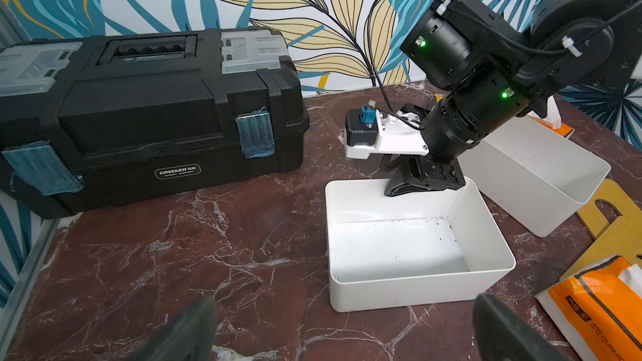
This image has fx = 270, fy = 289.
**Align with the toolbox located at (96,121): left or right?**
left

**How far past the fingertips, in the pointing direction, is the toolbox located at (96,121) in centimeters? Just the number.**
24.3

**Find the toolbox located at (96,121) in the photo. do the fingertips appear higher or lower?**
lower

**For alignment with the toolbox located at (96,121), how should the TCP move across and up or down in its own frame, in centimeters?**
29.6 to the left, 2.6 down

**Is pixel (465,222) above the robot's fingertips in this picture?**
yes

